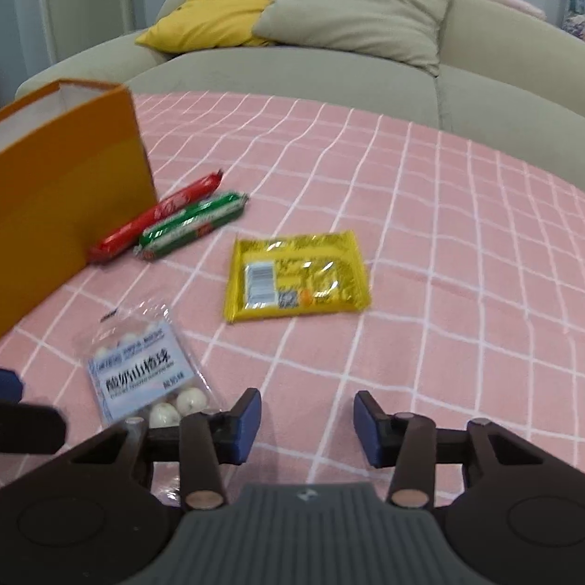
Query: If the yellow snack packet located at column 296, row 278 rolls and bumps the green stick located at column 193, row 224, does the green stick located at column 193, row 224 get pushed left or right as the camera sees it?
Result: left
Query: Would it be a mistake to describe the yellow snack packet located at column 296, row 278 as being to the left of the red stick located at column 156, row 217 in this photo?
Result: yes
